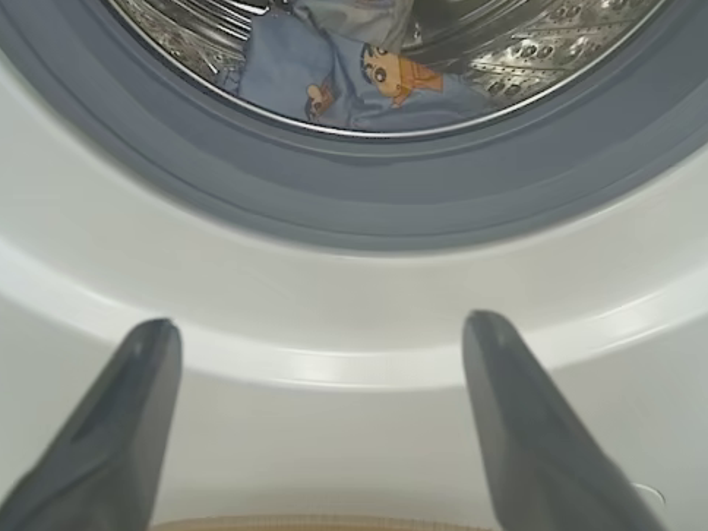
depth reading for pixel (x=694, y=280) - 13.4 inches
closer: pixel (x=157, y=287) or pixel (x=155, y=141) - pixel (x=155, y=141)
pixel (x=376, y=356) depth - 14.4 inches
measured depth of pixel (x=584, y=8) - 21.8 inches
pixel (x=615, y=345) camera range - 13.9 inches
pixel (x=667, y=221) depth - 12.8 inches
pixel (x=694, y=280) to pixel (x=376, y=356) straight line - 6.1 inches
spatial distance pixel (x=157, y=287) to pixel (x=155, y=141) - 3.1 inches
